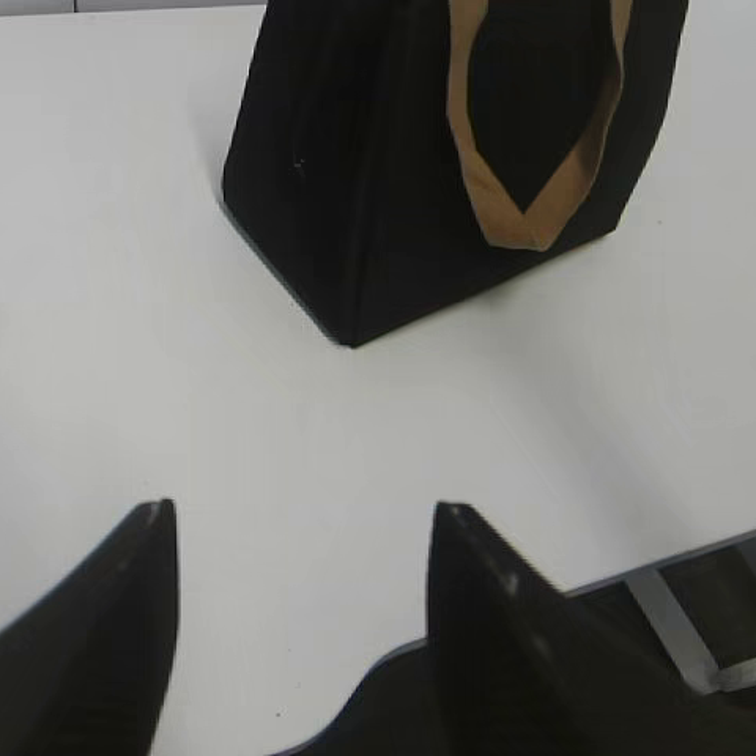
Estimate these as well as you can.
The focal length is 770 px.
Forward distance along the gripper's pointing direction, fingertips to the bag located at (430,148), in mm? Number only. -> 297
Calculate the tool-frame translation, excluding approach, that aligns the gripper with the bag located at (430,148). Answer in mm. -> 66 to the right, 32 up
